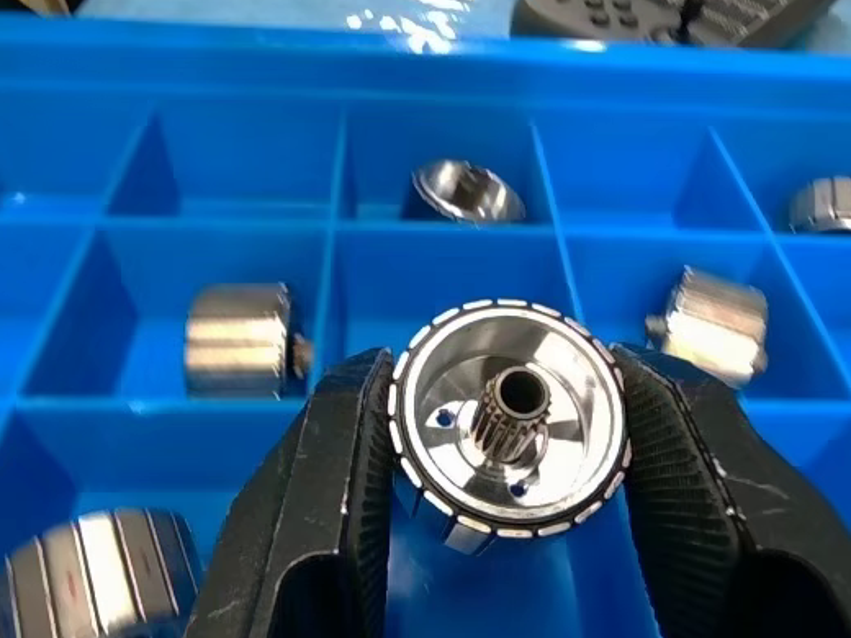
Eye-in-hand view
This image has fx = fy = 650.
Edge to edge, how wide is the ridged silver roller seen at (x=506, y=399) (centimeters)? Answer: 3.2 centimeters
